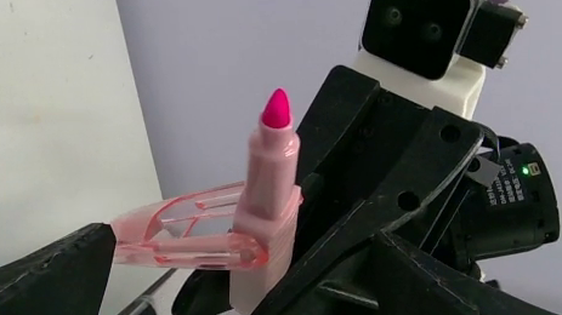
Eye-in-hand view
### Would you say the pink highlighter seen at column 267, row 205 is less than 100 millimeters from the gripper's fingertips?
yep

